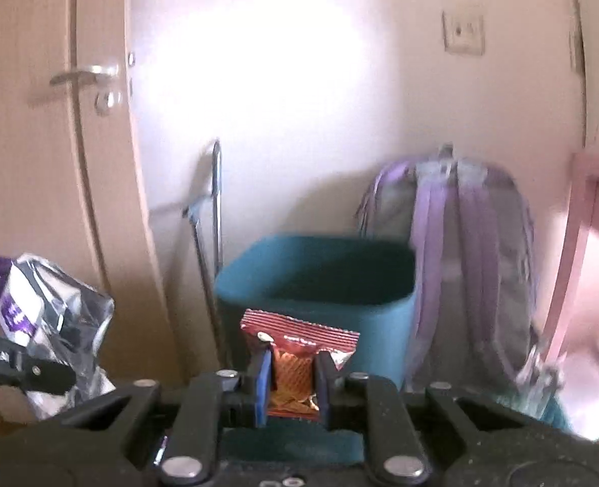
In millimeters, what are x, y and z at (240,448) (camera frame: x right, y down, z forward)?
(-87, 301, 492)

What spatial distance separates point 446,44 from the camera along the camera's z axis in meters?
0.634

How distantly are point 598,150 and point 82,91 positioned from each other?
106.9cm

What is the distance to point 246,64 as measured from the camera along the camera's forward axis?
0.720m

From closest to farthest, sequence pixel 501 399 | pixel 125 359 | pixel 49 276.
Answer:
pixel 49 276, pixel 501 399, pixel 125 359

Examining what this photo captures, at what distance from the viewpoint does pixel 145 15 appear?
2.309ft

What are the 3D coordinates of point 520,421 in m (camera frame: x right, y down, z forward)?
(0.047, 0.037, 0.063)

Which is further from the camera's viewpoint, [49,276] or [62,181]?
[62,181]

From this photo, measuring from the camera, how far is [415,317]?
61.4 centimetres

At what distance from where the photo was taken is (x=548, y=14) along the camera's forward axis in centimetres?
55.2

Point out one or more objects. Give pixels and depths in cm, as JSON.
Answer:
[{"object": "teal bin", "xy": [317, 290], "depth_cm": 57.4}, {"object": "purple backpack", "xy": [454, 269], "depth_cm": 61.5}, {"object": "small red snack wrapper", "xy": [297, 346], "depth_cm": 12.6}, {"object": "thin metal rod", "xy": [217, 189], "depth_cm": 79.0}, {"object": "beige door", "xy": [24, 129], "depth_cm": 67.0}, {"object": "foil bag", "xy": [50, 310], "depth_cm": 19.7}]

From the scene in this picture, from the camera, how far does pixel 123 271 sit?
2.610 ft

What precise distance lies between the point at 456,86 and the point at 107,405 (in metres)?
0.771

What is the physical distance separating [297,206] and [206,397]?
73.0cm

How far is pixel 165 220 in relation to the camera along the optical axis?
867mm

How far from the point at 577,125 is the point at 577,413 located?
611 millimetres

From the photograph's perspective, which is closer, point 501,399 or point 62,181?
point 501,399

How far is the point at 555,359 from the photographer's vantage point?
0.709 meters
